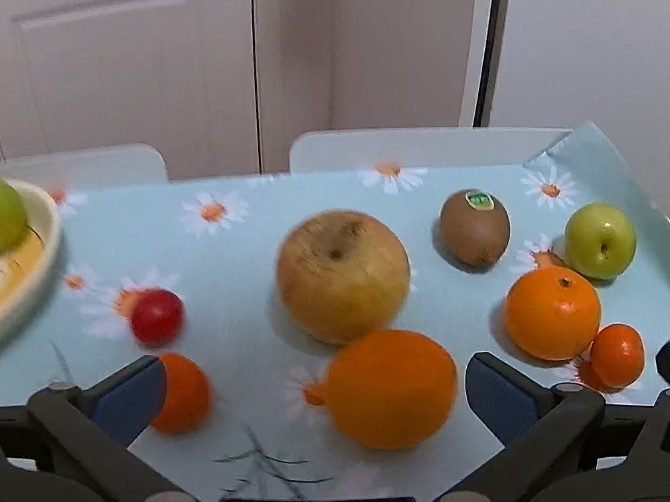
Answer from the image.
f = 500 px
- In the picture, is moving to the green apple located at [601, 240] from the centre a move towards or away from the right edge?
- Towards
- A point one quarter of the way from the green apple located at [601, 240] toward the kiwi lies on which side of the green apple located at [601, 240], right or left?
- Left
- If we keep only the pixel columns to the right of the big yellowish apple located at [343, 276]'s center, is the kiwi's center kept?
- Yes
- Which side of the image centre is crowded by the small tangerine located at [187, 393], right or left?
- Left
- Moving sideways, through which edge could the small tangerine located at [187, 393] leave the frame only after the longer trip: right or left?
- Right
